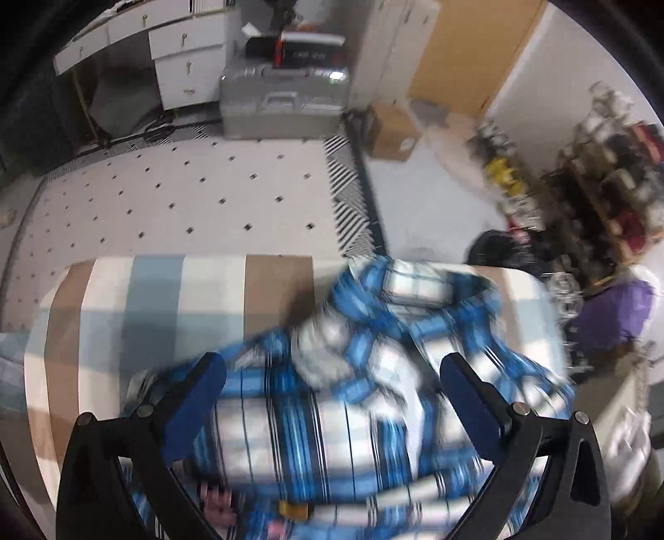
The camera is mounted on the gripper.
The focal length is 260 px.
| farther of pixel [365, 502] and pixel [435, 122] | Pixel [435, 122] |
| farther of pixel [360, 465] and pixel [457, 143] | Pixel [457, 143] |
| farther of pixel [311, 139] and pixel [228, 117] | Pixel [311, 139] |
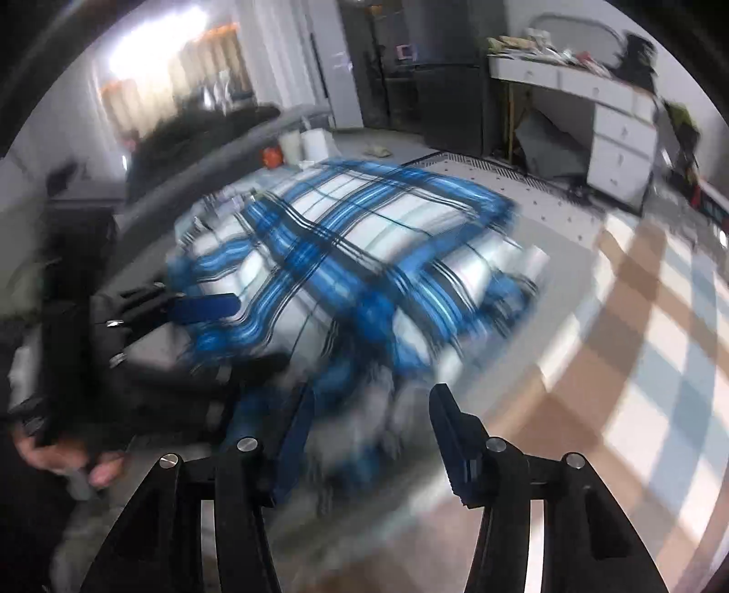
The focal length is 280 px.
| farther of pixel [484, 162] and pixel [599, 220] | Pixel [484, 162] |
| farther of pixel [446, 113] and pixel [489, 106] | Pixel [446, 113] |
| farther of pixel [526, 195] and pixel [495, 148] | Pixel [495, 148] |
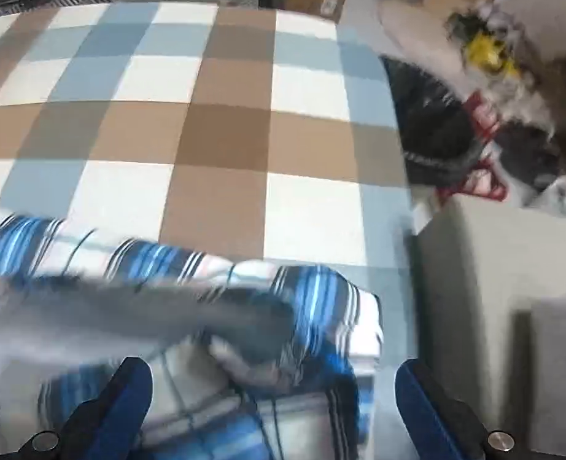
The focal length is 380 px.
| farther of pixel [373, 269] and pixel [523, 20] | Pixel [523, 20] |
| farther of pixel [138, 400] and pixel [448, 76] | Pixel [448, 76] |
| farther of pixel [129, 318] and pixel [511, 53] | Pixel [511, 53] |
